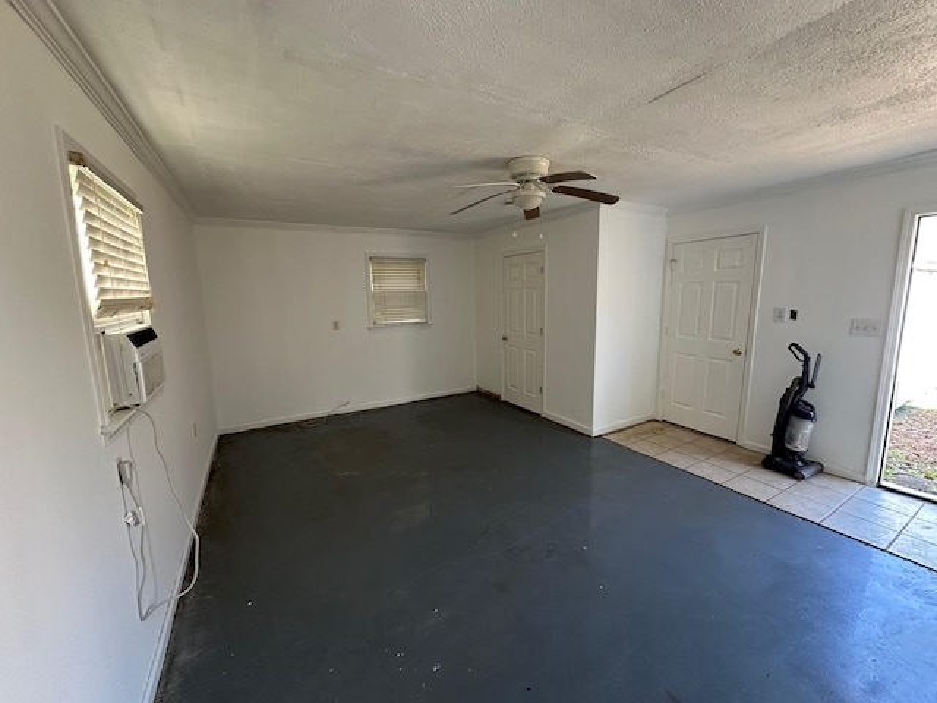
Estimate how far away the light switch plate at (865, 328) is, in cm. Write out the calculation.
Edges: (849, 326), (881, 328)
Actual size ≈ 23.8 cm
Apparent size = √((881 − 849)² + (328 − 326)²) = 32 px
Focal length ≈ 400 px
Distance from the camera = focal length × actual size / apparent size = 400 × 23.8 / 32 = 297.5 cm
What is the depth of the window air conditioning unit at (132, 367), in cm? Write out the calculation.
Edges: (128, 329), (141, 404)
Actual size ≈ 29.2 cm
Apparent size = √((141 − 128)² + (404 − 329)²) = 76 px
Distance from the camera = focal length × actual size / apparent size = 400 × 29.2 / 76 = 153.7 cm
